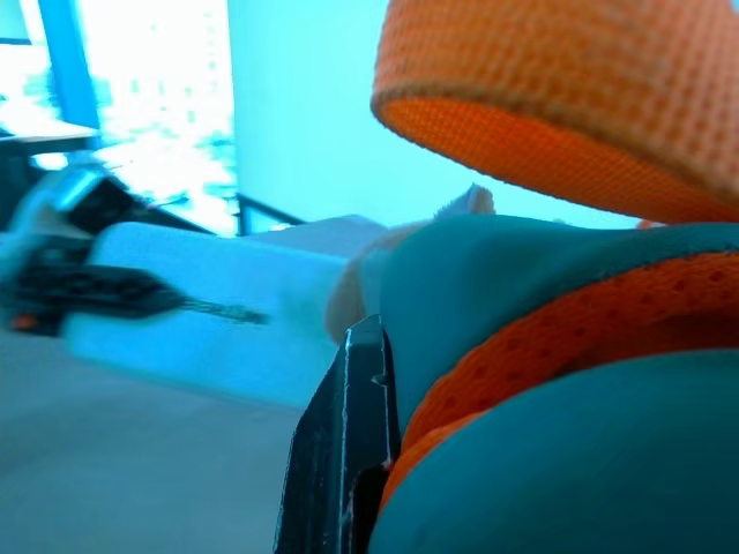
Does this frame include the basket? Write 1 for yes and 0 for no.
0
